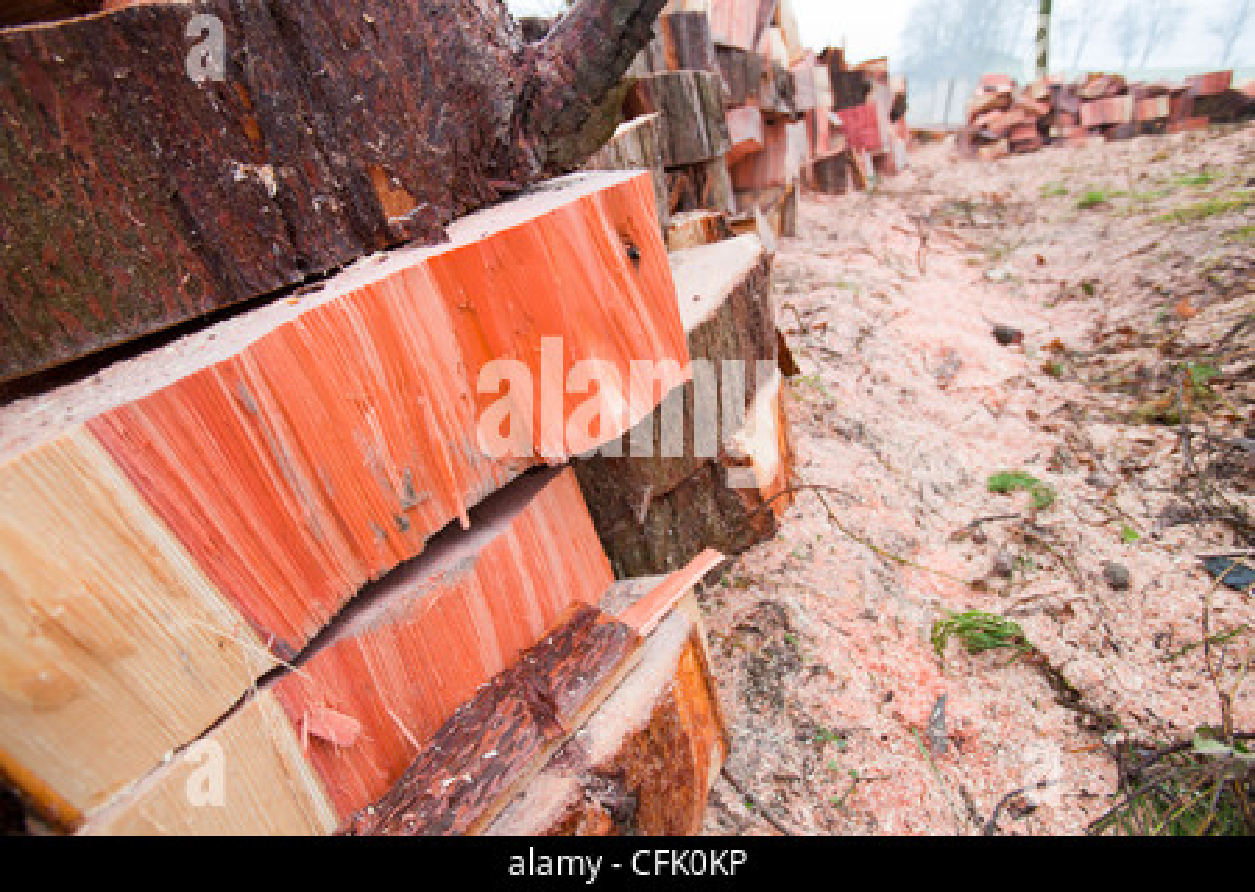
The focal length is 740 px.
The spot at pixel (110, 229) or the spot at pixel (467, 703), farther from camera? spot at pixel (467, 703)
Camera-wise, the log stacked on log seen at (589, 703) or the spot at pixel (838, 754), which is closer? log stacked on log seen at (589, 703)
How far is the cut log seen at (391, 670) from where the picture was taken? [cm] 44.1
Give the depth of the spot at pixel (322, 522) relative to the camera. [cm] 40.7
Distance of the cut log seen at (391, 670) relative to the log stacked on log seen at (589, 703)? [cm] 12.5
